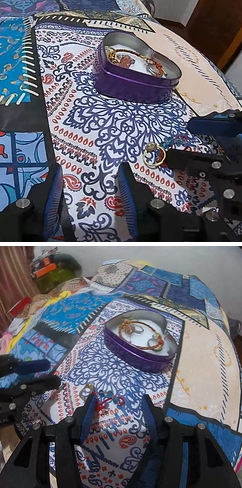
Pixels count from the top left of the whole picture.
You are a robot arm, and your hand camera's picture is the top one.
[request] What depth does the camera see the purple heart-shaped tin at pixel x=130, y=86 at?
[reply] 17.4cm
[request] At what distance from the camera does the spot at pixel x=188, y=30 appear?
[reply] 193.9cm
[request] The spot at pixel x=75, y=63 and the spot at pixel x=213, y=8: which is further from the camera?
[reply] The spot at pixel x=213, y=8
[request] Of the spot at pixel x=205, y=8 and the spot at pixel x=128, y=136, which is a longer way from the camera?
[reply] The spot at pixel x=205, y=8
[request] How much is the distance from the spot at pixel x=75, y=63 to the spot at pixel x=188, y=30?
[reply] 219.7cm
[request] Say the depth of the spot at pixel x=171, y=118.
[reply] 18.9cm
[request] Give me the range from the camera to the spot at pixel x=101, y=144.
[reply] 14.8cm
